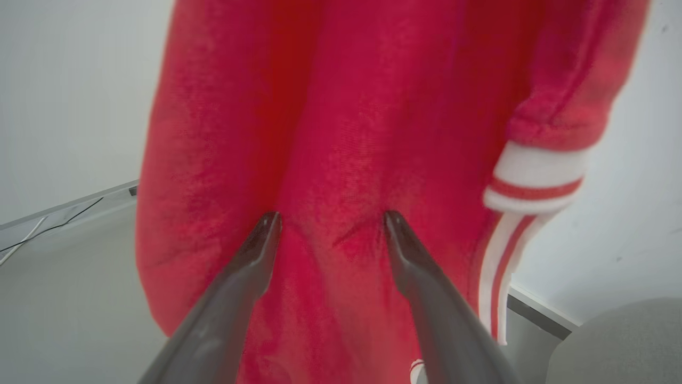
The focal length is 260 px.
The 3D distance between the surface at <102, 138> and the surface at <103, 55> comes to 8.2 in.
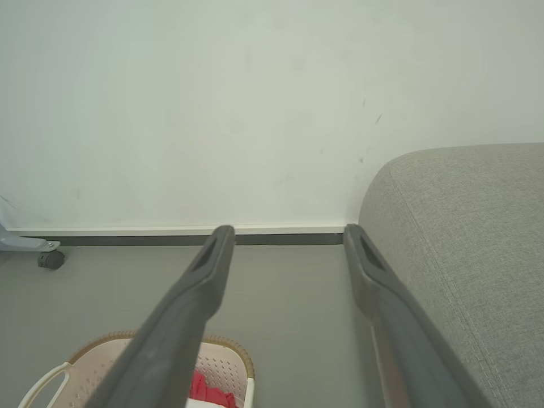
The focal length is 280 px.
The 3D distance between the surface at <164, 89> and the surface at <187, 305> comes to 25.2 in.
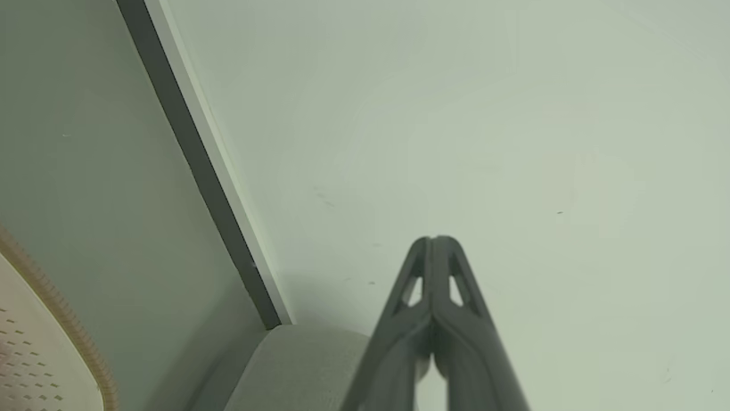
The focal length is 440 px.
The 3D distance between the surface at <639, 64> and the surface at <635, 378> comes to 23.4 in.
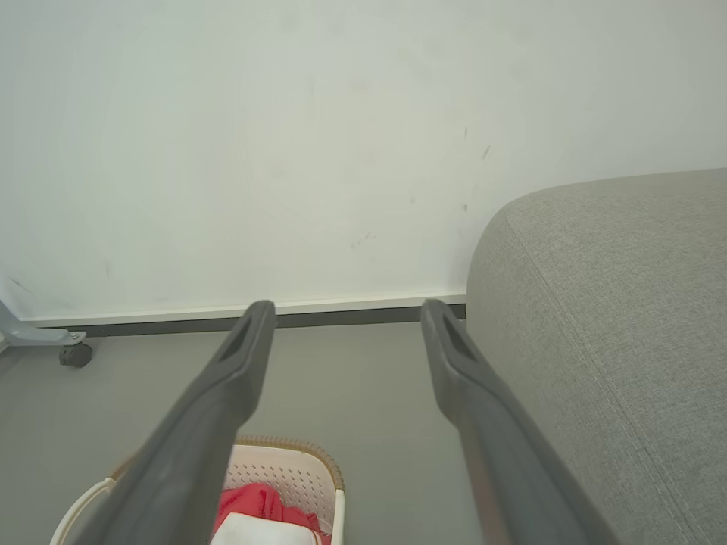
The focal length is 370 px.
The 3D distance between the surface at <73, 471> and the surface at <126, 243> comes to 17.2 in.
